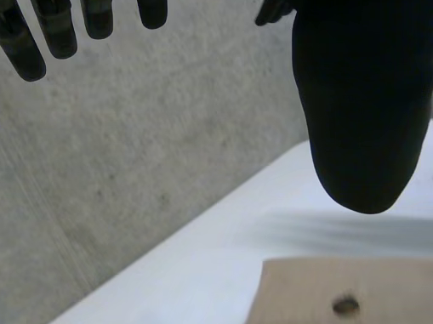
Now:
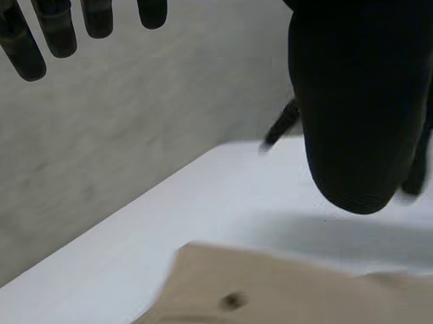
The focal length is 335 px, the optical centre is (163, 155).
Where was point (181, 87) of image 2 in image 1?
[252, 83]
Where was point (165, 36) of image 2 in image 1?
[231, 30]
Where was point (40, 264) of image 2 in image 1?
[116, 276]
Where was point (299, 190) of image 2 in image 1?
[412, 186]
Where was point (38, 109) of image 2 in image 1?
[105, 118]
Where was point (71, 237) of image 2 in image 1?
[146, 248]
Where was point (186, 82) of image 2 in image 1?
[258, 77]
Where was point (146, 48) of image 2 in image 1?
[211, 45]
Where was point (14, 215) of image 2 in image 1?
[87, 227]
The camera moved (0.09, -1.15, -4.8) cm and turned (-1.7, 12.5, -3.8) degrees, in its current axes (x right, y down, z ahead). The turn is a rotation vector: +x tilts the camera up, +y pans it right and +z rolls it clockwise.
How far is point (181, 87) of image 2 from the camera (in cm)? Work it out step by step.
Match in image 1: (252, 83)
Lens distortion: small
Without the rotation = (252, 83) rotated by (1.7, -12.5, 3.8) degrees = (182, 79)
Disparity in y = 79 − 87 = -8 px, too small to triangulate
Depth by eye ≈ 91.6 cm
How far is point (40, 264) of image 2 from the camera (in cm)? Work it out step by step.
Match in image 1: (116, 276)
Lens distortion: small
Without the rotation = (116, 276) rotated by (1.7, -12.5, 3.8) degrees = (31, 266)
Disparity in x = 31 − 40 = -9 px, too small to triangulate
Depth by eye ≈ 64.3 cm
